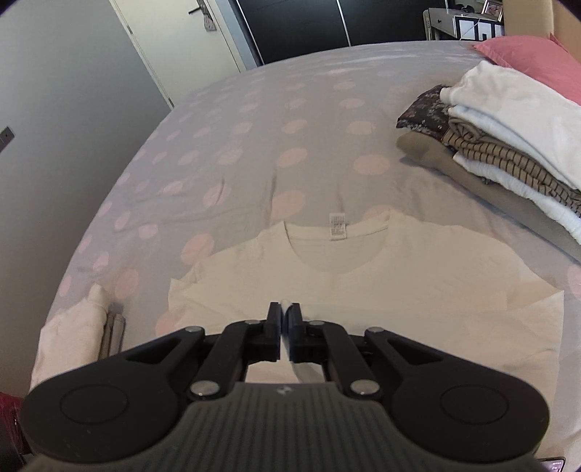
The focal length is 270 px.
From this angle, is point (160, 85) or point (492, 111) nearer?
point (492, 111)

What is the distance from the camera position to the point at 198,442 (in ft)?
0.13

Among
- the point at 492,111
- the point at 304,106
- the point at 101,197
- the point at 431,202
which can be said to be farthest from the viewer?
the point at 101,197

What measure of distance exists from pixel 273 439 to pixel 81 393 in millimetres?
48

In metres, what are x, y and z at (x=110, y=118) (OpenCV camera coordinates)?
(-1.391, -0.994, 1.645)

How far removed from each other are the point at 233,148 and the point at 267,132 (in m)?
0.10

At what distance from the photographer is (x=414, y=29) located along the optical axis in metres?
1.55

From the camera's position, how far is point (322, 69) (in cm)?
95.6

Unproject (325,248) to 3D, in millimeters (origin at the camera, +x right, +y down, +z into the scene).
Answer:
(60, 7, 418)

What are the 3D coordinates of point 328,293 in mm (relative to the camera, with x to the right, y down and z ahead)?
(57, 68, 367)

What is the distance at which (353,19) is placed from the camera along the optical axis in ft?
5.32

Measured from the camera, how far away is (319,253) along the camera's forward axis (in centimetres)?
41.4

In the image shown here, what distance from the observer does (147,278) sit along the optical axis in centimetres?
49.9

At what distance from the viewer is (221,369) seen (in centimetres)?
6.7

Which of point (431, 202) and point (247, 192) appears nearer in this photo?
point (431, 202)

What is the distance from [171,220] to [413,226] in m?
0.51

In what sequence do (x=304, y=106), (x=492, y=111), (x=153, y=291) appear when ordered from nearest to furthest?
(x=492, y=111)
(x=153, y=291)
(x=304, y=106)

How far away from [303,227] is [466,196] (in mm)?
299

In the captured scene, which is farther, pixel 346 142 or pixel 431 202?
pixel 346 142

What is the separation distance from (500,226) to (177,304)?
559 mm

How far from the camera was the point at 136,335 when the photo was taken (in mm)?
420

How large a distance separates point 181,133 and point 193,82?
174.3 cm

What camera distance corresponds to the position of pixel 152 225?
0.60 metres
